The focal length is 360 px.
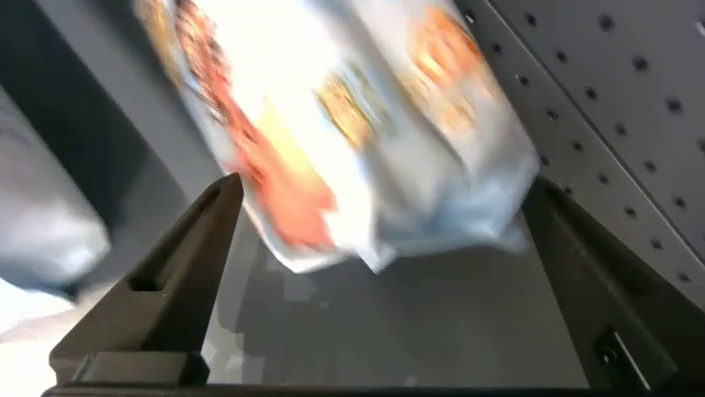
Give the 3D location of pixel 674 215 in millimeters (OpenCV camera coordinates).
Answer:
(178, 9, 193)

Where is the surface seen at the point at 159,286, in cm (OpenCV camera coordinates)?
(-4.4, 2.0, 8.3)

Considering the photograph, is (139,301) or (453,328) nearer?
(139,301)

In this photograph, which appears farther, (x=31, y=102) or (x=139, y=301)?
(x=31, y=102)

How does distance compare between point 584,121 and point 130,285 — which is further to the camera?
point 584,121

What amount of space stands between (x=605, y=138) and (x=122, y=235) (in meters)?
0.248

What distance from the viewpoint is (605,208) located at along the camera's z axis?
0.719ft

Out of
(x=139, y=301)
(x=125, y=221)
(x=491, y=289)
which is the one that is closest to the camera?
(x=139, y=301)

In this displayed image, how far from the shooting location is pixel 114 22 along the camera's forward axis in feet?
0.580

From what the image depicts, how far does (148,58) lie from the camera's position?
178 millimetres

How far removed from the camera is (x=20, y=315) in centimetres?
12.8

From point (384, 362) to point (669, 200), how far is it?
0.175 meters

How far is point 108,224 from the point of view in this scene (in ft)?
0.507

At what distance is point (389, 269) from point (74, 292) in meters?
0.139

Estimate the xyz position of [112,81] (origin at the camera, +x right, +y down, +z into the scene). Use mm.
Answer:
(-112, -57, 170)

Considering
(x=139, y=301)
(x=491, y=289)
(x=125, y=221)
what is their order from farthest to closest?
(x=491, y=289), (x=125, y=221), (x=139, y=301)

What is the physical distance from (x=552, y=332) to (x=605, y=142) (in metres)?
0.113

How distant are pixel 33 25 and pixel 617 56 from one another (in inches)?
10.92

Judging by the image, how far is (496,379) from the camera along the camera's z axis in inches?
7.45

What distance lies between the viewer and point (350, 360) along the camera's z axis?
169mm

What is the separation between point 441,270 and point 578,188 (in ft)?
0.355

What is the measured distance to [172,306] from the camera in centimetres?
7.8

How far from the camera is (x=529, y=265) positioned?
0.218 m
